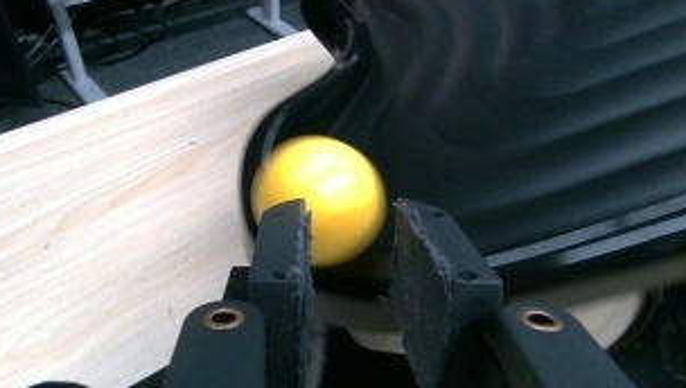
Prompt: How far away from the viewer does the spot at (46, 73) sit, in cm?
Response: 157.0 cm.

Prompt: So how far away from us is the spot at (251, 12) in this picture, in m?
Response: 2.054 m.

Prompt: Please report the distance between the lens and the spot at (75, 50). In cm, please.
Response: 147.6 cm.

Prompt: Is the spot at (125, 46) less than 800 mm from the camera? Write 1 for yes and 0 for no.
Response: 0

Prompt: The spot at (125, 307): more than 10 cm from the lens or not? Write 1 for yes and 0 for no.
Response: 1

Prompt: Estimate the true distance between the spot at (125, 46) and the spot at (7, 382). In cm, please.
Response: 185.8 cm.

